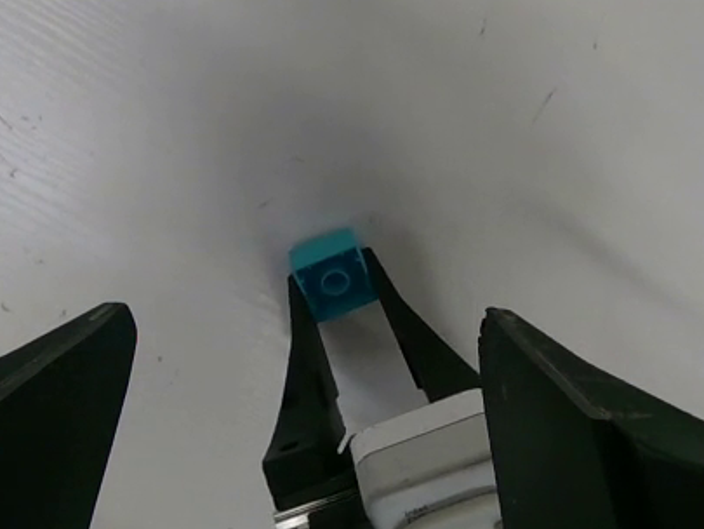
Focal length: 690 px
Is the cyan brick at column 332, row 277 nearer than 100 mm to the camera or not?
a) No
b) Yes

a) No

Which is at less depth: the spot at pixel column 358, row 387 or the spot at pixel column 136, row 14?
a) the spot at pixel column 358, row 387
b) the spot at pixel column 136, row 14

b) the spot at pixel column 136, row 14

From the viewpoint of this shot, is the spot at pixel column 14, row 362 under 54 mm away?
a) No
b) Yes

a) No

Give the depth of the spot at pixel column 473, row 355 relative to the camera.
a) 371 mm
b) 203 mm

a) 371 mm

